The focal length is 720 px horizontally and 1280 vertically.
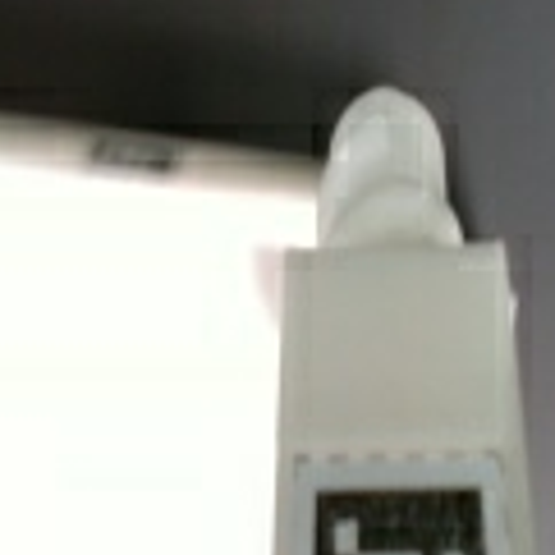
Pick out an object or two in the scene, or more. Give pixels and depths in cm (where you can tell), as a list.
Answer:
- bright white panel (43, 382): 17.6 cm
- leg (405, 474)

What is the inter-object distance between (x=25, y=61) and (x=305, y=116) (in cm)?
7.8

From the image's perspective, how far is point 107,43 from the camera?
212 mm

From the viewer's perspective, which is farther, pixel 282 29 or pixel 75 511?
pixel 282 29

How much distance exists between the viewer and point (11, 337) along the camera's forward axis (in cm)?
18.2

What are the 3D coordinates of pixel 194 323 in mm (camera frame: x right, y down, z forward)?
(-23, 7, 211)

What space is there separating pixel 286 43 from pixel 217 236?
0.037 meters

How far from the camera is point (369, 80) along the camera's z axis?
0.210 metres

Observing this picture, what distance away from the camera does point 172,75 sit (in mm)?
212

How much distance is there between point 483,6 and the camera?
20.6cm

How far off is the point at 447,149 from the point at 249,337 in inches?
2.65

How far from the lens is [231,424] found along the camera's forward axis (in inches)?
8.88

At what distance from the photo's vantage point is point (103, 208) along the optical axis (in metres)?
0.201

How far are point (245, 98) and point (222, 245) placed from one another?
0.082 ft

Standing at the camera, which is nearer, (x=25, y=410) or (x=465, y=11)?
(x=25, y=410)

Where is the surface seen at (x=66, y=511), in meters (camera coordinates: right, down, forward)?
(-0.051, 0.032, 0.181)

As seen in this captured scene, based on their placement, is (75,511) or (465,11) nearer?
(75,511)

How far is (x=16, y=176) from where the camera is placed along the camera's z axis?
212 mm
